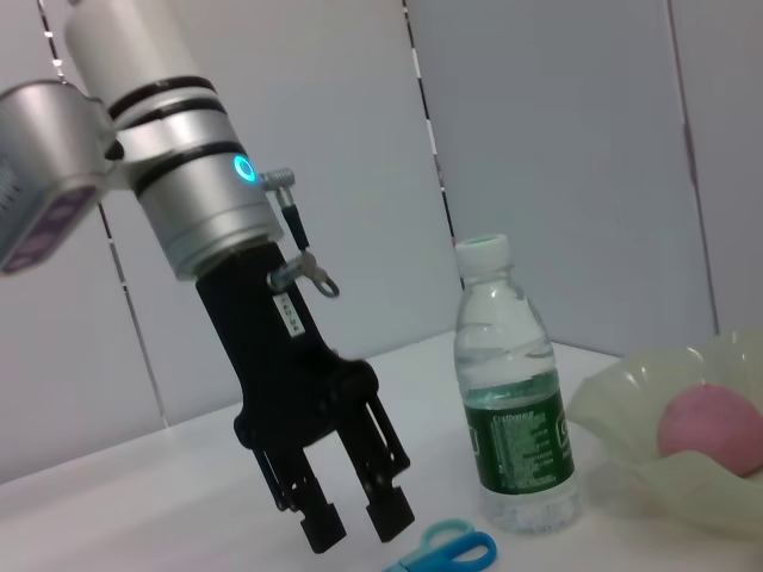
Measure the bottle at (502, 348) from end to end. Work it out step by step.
Physical size ~ 17.8 cm
Edges: (482, 238), (536, 533)
Apparent size = sqrt((536 - 482)**2 + (533 - 238)**2) = 300 px
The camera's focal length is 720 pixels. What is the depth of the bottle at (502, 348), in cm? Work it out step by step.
Depth = focal length * physical size / apparent size = 720 * 17.8 / 300 = 42.7 cm
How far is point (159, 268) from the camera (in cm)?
80.6
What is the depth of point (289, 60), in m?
0.834
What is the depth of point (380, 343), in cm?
91.6
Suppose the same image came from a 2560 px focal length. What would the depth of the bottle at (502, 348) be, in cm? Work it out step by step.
Depth = focal length * physical size / apparent size = 2560 * 17.8 / 300 = 151.9 cm
